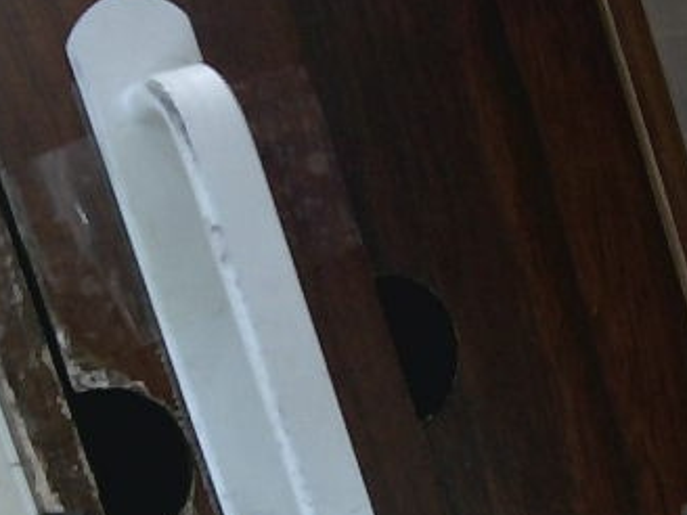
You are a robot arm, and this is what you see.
Of the two, the spot at 49,68 and the spot at 520,503, the farther is the spot at 520,503.
The distance between the lens and the spot at 560,509 is 266 millimetres.
The distance from the spot at 671,294 to the spot at 560,509 is 72 millimetres.
The spot at 644,245 has a depth from the camera of 285 millimetres.
Of the spot at 671,294 and the spot at 415,499, the camera is closer to the spot at 415,499.
Between the spot at 49,68 and the spot at 520,503, the distance is 161 millimetres.
